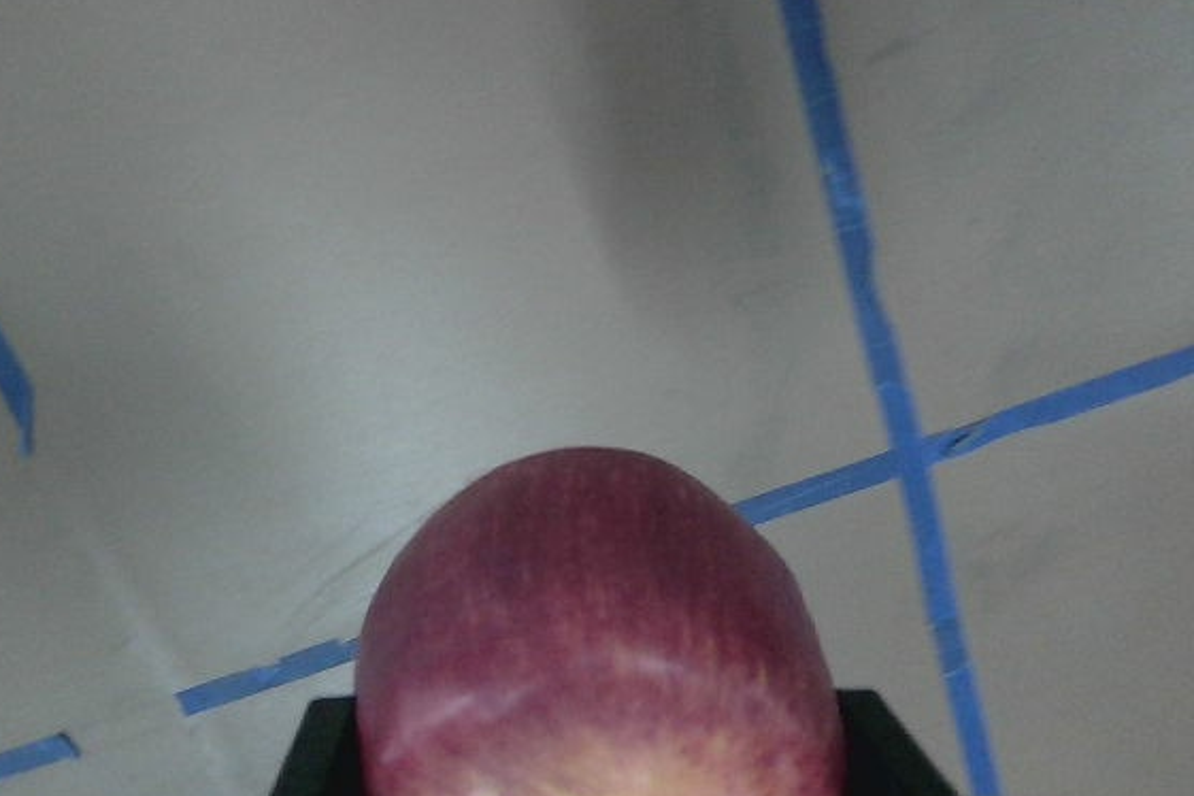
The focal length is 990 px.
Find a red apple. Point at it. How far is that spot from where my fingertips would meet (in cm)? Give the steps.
Where the fingertips would meet: pixel (590, 735), depth ≈ 16.0 cm
Red apple: pixel (594, 697), depth ≈ 11.8 cm
Forward = object depth − fingertip depth = 11.8 − 16.0 = -4.2 cm
Right of the fingertips ≈ -0.2 cm
Down from the fingertips ≈ -2.0 cm
Total distance = √(forward² + right² + down²) = √((-4.2)² + (-0.2)² + (-2.0)²) = 4.7 cm
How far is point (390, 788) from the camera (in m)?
0.12
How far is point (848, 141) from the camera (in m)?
0.27
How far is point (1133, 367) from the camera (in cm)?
29.8
